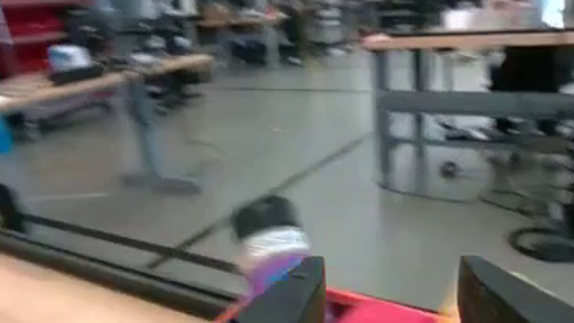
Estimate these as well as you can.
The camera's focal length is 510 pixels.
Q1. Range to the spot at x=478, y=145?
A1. The range from the camera to the spot at x=478, y=145 is 262.1 centimeters.

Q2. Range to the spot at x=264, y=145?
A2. The range from the camera to the spot at x=264, y=145 is 383.6 centimeters.

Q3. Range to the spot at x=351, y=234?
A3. The range from the camera to the spot at x=351, y=234 is 231.0 centimeters.

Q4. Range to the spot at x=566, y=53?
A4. The range from the camera to the spot at x=566, y=53 is 232.1 centimeters.

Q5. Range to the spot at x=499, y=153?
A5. The range from the camera to the spot at x=499, y=153 is 304.9 centimeters.

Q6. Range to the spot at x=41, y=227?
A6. The range from the camera to the spot at x=41, y=227 is 285.1 centimeters.

